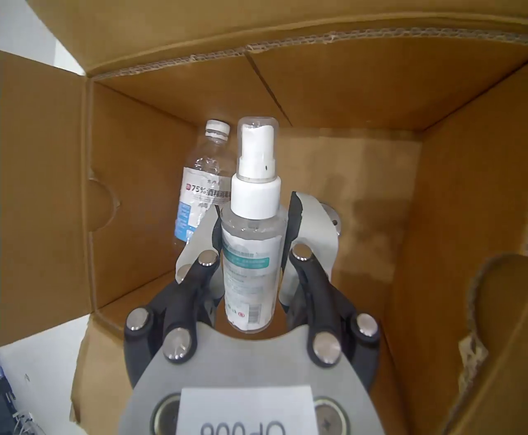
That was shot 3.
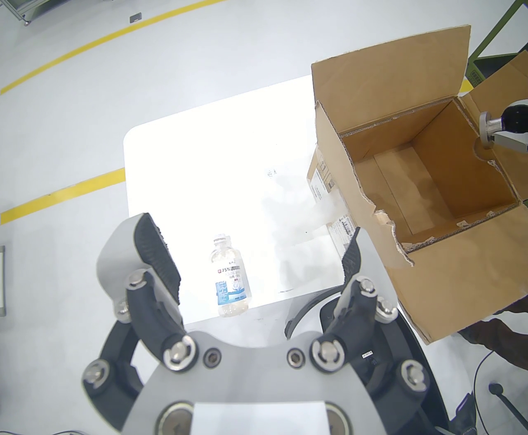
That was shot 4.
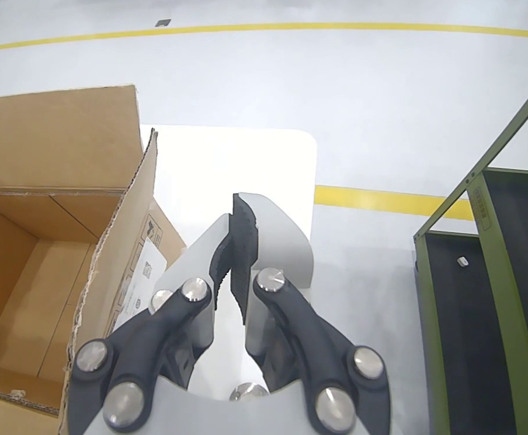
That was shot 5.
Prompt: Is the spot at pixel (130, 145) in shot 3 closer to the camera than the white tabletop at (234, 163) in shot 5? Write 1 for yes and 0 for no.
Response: 1

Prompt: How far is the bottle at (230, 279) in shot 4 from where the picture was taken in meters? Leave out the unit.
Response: 0.421

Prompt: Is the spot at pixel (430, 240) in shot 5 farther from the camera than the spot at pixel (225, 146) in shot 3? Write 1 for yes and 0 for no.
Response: 1

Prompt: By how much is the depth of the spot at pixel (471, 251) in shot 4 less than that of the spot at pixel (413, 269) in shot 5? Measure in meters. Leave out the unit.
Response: 0.805

